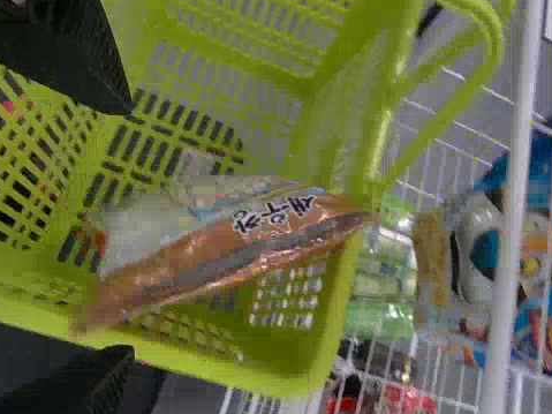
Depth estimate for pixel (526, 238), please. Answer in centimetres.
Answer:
Pixel (526, 238) sits about 40.9cm away.
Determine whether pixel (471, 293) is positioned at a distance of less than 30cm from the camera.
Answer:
No
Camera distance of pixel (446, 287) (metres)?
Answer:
0.468m from the camera.
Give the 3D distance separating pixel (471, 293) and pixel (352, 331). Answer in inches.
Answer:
They're about 13.0in apart.
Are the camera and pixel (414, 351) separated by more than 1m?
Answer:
No
